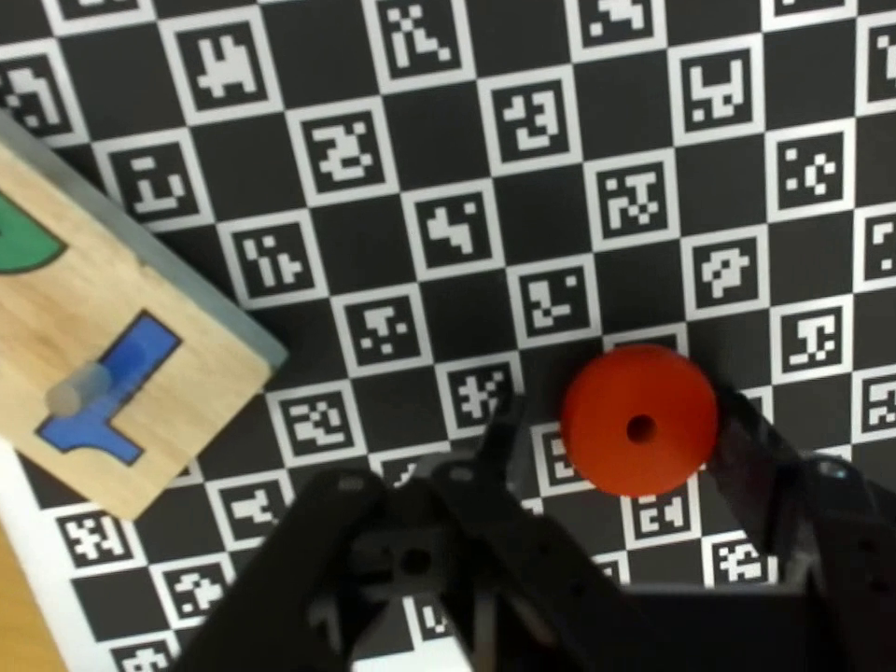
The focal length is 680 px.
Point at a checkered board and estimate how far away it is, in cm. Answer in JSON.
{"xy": [489, 188], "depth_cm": 14.8}
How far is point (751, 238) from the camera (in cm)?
15.6
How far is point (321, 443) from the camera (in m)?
0.164
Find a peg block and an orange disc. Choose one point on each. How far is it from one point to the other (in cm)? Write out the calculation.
Peg block: pixel (46, 290), depth ≈ 13.5 cm
Orange disc: pixel (638, 404), depth ≈ 14.8 cm
Difference in the image plane ≈ 12.2 cm
Depth difference = 14.8 - 13.5 = 1.3 cm
Distance = sqrt(difference in the image plane^2 + depth difference^2) = sqrt(12.2^2 + 1.3^2) = 12.3 cm
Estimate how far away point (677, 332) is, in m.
0.161
